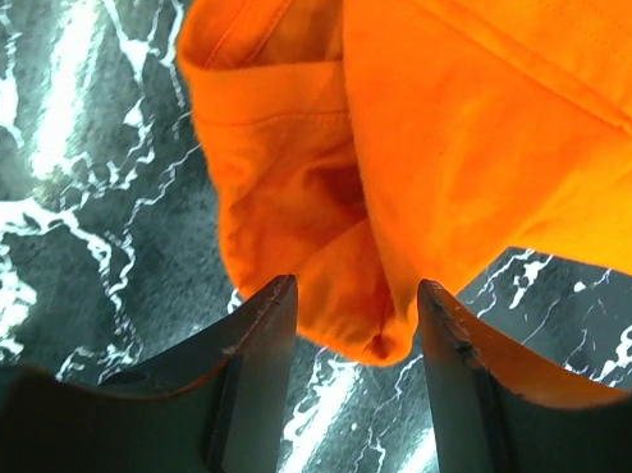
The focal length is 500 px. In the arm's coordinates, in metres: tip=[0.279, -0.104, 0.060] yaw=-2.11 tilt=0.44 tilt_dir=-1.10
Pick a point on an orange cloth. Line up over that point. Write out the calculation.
Orange cloth: pixel (429, 95)
Spot straight below the gripper: (344, 259)
Gap right in the image ~ 0.029 m
Gap up in the image ~ 0.051 m
Image right, in the arm's axes = (cos(yaw), sin(yaw)) = (cos(-2.11), sin(-2.11)) = (-0.513, -0.858)
Image up, in the arm's axes = (-sin(yaw), cos(yaw)) = (0.858, -0.513)
Move = gap right * image right + gap up * image up = 0.029 * (-0.513, -0.858) + 0.051 * (0.858, -0.513) = (0.029, -0.051) m
New position = tip + move = (0.279, -0.104) + (0.029, -0.051) = (0.308, -0.155) m
Distance to move = sqrt(0.029**2 + (-0.051)**2) = 0.059 m
Lined up before the move (within 0.02 m)? 0.059 >= 0.02, so no
